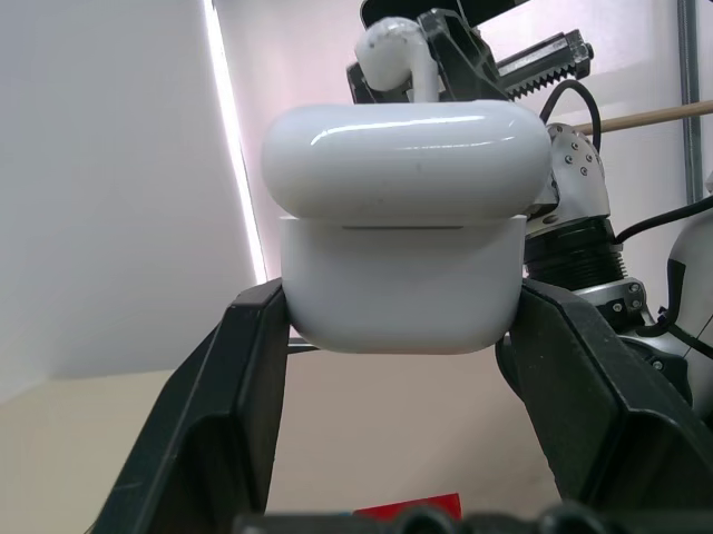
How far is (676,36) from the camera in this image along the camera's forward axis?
936 millimetres

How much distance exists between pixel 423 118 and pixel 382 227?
0.069 ft

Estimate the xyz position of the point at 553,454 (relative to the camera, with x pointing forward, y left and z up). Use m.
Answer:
(0.074, -0.034, -0.031)

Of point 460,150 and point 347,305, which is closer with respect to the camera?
point 460,150

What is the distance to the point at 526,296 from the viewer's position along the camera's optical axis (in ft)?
0.283

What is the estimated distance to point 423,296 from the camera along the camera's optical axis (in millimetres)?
86

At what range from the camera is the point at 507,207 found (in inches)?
2.83

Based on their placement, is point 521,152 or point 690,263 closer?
point 521,152

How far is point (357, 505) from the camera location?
0.325m

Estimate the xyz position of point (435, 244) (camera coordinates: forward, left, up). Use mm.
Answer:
(83, -15, 5)

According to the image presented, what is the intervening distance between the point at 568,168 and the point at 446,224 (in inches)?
8.75

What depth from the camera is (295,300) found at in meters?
0.090

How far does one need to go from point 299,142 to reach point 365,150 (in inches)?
0.41

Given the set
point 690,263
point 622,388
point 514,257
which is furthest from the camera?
point 690,263

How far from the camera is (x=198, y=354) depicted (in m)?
0.067

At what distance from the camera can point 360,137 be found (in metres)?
0.066

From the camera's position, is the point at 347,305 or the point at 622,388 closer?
the point at 622,388

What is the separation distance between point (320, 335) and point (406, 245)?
26 millimetres

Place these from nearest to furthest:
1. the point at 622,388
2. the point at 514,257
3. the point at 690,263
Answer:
1. the point at 622,388
2. the point at 514,257
3. the point at 690,263

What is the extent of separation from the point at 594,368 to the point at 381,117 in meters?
0.049

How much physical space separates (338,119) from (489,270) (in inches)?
1.56

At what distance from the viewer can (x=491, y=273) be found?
3.27 inches

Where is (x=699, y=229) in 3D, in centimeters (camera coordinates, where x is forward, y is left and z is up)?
(24.3, -19.3, 2.2)
